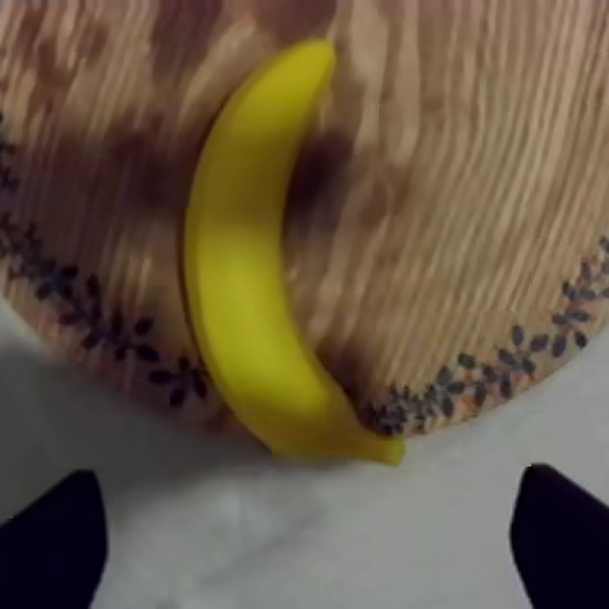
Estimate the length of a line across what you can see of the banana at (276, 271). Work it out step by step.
Actual span ≈ 13.5 cm
Opposite edges: (243, 85), (310, 456)
Apparent span = √((310 - 243)² + (456 - 85)²) = 377 px
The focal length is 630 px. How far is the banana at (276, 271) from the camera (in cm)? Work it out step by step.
Depth = focal length × actual span / apparent span = 630 × 13.5 / 377 = 22.6 cm
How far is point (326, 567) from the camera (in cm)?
27.3
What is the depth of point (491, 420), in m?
0.26
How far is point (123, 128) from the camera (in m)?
0.22
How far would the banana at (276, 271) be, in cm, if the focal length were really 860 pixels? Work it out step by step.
Depth = focal length × actual span / apparent span = 860 × 13.5 / 377 = 30.8 cm
